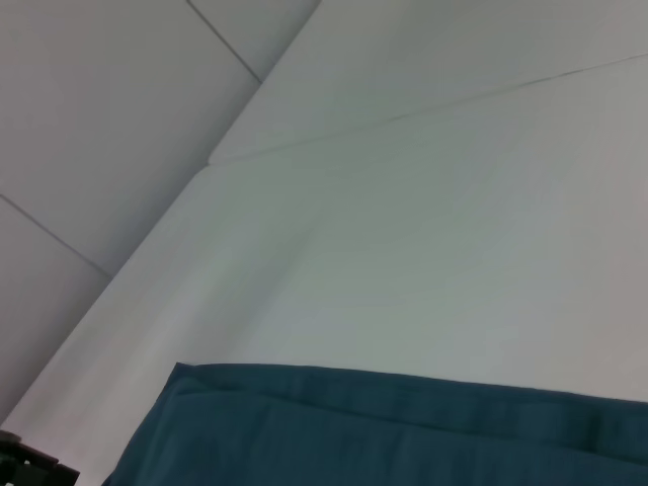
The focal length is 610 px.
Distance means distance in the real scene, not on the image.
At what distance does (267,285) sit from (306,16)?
0.669 metres

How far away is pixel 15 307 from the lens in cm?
82.4

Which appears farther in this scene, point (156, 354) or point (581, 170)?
point (156, 354)

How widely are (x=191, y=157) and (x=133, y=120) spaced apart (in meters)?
0.103

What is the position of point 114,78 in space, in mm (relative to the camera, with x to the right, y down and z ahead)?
(-305, -238, 879)

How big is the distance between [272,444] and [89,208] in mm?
608

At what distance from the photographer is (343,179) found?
1.943 ft

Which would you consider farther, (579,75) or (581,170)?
(579,75)

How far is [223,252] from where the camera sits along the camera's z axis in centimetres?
67.0

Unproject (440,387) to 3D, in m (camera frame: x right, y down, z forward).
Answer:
(0.060, 0.077, 0.333)

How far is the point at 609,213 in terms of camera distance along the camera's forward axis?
0.348 meters

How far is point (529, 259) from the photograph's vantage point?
14.33 inches

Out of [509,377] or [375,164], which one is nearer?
[509,377]

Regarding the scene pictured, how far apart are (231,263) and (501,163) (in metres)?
0.308

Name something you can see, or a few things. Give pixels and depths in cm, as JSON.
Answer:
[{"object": "shirt", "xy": [405, 425], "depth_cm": 32.2}]

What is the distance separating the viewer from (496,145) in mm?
462

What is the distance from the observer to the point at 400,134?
0.577 meters

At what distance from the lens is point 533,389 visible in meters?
0.298
